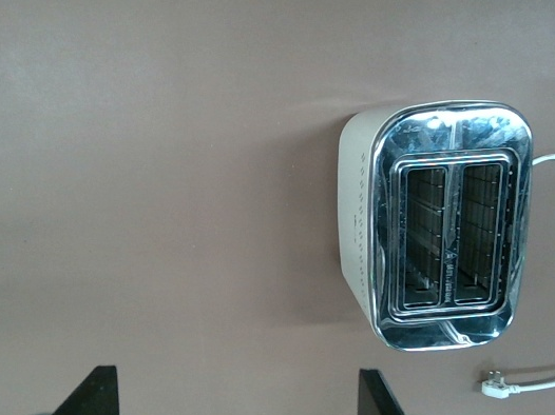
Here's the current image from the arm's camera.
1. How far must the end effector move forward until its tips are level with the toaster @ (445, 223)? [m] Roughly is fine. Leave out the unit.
0.23
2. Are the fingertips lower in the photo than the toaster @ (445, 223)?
yes
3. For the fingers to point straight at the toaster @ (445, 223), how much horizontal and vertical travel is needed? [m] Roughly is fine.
0.18 to the right, 0.04 up
